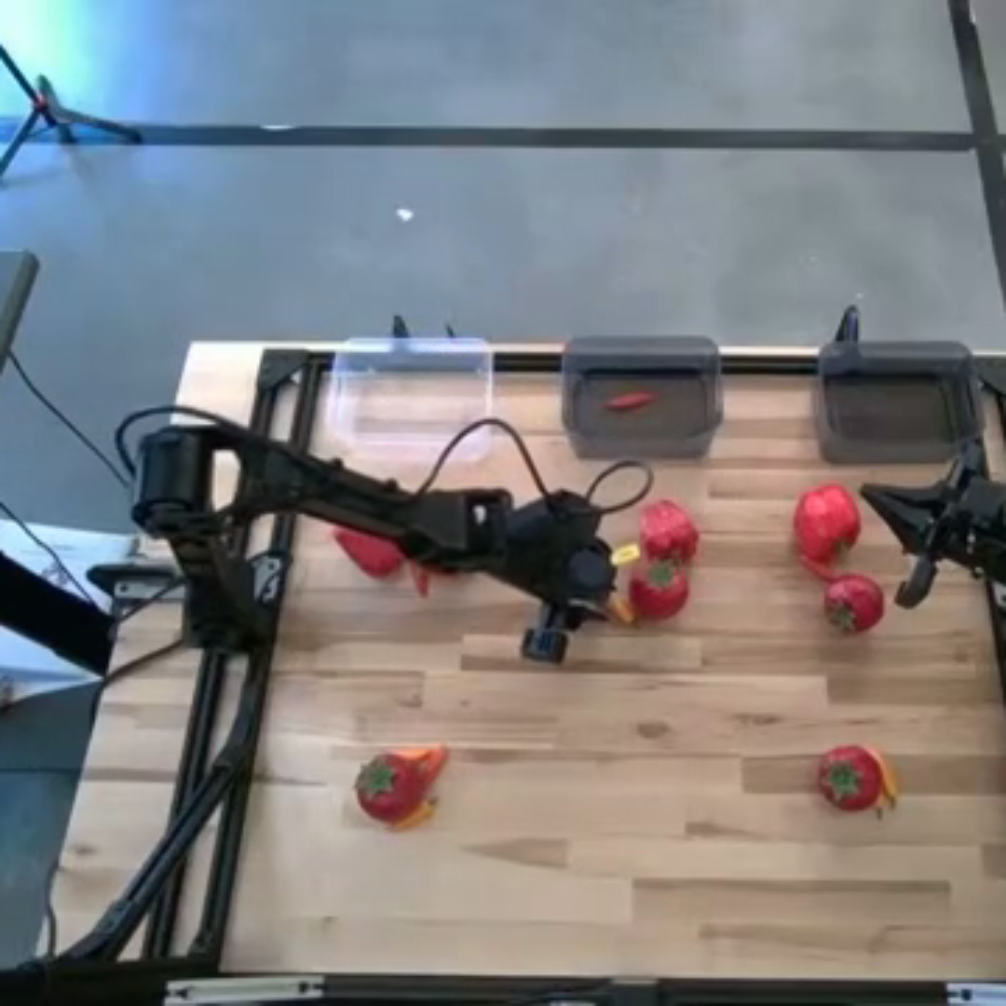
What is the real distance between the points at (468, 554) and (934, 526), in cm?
46.4
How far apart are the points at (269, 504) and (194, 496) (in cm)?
5.6
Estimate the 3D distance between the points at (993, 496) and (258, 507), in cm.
64.7
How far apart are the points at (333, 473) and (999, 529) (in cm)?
62.8
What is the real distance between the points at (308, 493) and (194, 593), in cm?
25.1
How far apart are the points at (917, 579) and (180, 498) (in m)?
0.65
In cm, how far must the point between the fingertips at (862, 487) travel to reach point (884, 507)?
3.1
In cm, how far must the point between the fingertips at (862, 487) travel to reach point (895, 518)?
4.6
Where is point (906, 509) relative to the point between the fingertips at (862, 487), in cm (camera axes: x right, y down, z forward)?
3.8, 2.3, -2.6
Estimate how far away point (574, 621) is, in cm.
98.0
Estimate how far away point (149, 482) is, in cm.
68.4
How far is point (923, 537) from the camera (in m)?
0.88
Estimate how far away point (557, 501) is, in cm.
86.6
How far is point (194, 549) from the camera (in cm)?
78.8
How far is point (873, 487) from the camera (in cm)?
91.5
